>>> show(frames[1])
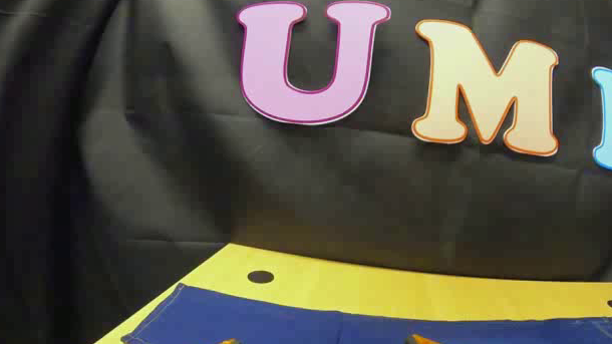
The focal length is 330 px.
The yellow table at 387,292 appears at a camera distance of 49.6 centimetres.
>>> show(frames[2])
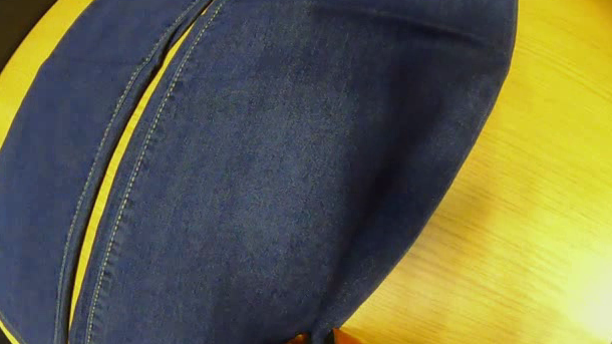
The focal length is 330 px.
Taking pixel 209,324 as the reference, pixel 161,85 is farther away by 4.7 centimetres.
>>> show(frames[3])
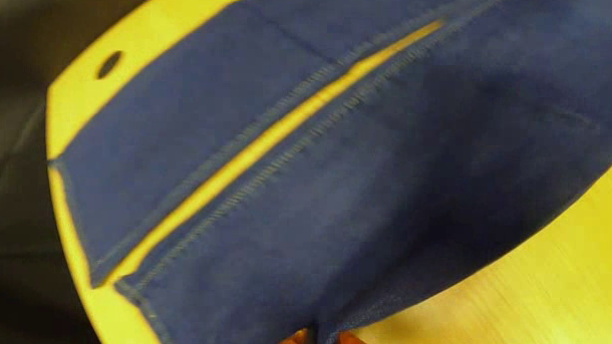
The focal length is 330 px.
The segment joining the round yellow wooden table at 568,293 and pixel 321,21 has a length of 31.0 centimetres.
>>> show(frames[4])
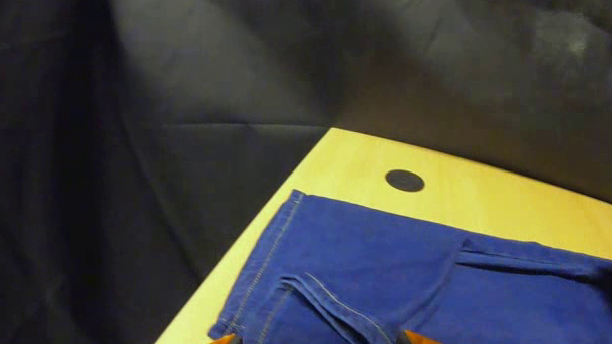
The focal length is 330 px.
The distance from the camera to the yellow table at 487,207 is 36.5 centimetres.
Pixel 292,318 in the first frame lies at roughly 40.4 centimetres from the camera.
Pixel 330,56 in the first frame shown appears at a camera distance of 52.4 centimetres.
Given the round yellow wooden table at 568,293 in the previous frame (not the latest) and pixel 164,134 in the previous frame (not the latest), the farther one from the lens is pixel 164,134 in the previous frame (not the latest).
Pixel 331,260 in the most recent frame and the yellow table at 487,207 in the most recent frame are 23.8 centimetres apart.
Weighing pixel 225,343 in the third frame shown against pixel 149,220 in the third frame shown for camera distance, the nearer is pixel 225,343 in the third frame shown.
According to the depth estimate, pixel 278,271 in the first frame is 56.4 centimetres from the camera.
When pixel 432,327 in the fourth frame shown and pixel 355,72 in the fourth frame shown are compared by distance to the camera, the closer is pixel 432,327 in the fourth frame shown.
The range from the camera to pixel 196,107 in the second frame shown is 17.4 centimetres.
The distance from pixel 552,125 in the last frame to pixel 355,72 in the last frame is 32.5 centimetres.
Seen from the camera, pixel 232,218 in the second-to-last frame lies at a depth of 20.9 centimetres.
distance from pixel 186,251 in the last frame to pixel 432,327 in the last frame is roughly 57.9 centimetres
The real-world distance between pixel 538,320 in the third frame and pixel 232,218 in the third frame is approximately 21.7 centimetres.
